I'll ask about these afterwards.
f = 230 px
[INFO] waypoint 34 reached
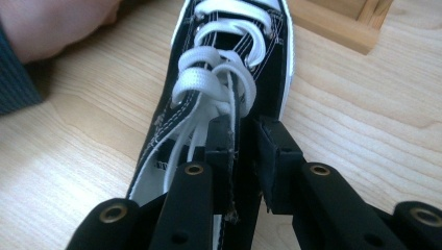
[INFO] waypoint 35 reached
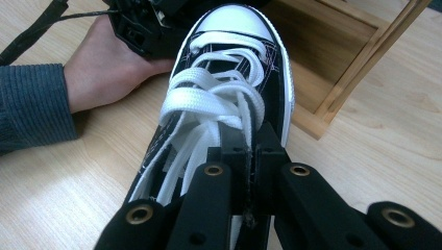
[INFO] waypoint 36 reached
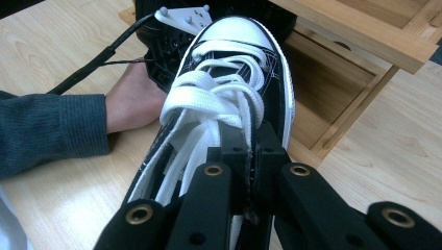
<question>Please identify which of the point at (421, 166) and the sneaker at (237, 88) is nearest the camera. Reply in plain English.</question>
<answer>Pretty sure it's the sneaker at (237, 88).</answer>
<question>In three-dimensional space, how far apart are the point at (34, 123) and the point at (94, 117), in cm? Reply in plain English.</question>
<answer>I get 6 cm.</answer>
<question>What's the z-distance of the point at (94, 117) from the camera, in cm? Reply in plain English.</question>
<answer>Around 26 cm.</answer>
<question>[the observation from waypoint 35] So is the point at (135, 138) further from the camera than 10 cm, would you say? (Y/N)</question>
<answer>Y</answer>
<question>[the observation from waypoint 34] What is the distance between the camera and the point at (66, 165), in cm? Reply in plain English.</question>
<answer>I'd estimate 16 cm.</answer>
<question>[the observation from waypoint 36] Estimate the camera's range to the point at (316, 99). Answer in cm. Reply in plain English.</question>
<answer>34 cm.</answer>
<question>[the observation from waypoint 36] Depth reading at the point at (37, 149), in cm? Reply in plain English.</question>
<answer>Estimated at 25 cm.</answer>
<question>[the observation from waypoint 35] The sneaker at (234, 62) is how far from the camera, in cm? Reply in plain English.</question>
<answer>The depth is 15 cm.</answer>
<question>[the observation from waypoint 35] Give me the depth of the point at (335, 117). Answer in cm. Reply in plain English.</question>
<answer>That's 27 cm.</answer>
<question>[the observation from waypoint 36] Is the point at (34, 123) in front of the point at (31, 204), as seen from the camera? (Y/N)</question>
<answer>Y</answer>
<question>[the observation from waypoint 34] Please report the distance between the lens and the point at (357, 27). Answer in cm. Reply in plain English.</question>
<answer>19 cm.</answer>
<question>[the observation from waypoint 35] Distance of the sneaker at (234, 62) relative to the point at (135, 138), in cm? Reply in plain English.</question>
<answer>Close to 16 cm.</answer>
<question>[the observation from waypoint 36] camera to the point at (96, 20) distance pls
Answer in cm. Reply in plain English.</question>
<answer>It's about 46 cm away.</answer>
